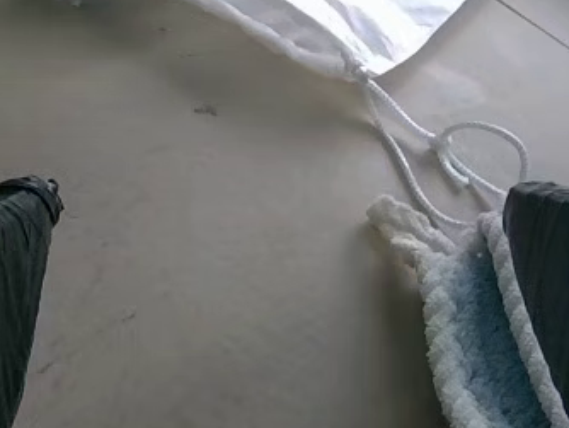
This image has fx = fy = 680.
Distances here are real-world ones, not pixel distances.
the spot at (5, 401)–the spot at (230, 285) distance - 13.0 cm
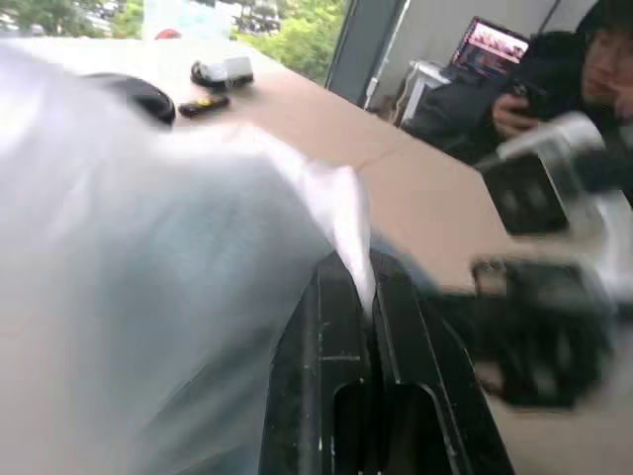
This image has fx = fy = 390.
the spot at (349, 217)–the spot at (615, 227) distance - 11.7 cm
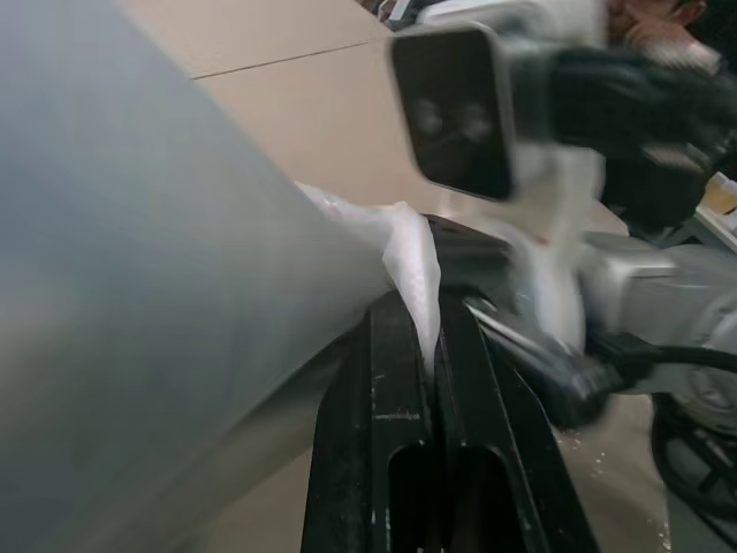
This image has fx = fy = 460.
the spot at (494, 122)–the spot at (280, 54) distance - 28.1 cm
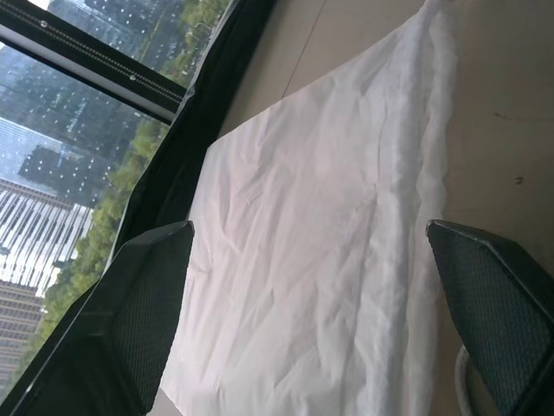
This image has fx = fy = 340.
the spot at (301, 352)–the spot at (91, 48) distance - 74.1 cm
